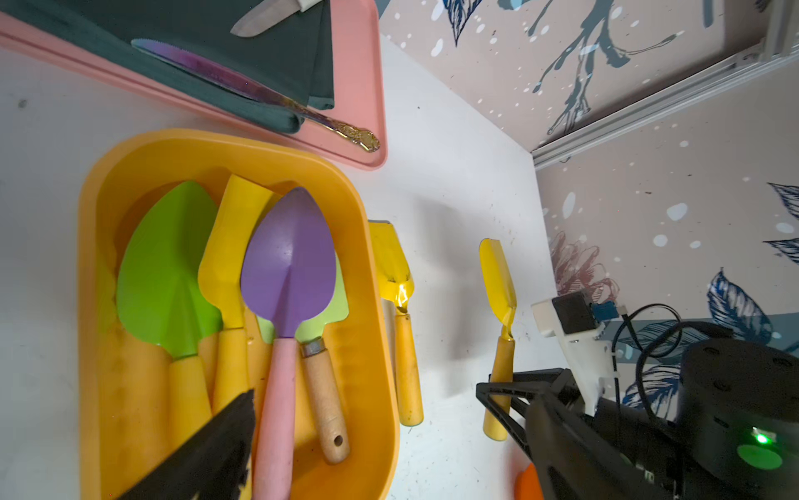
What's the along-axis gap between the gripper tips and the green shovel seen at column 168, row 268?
around 3.5 inches
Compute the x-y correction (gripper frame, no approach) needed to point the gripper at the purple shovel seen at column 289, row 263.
3.3 inches to the left, 1.0 inches down
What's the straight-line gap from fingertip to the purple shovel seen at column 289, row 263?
around 6.2 inches
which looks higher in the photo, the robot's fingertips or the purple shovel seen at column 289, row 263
the purple shovel seen at column 289, row 263
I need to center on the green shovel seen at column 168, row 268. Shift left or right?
left
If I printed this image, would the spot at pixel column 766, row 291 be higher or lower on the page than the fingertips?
higher
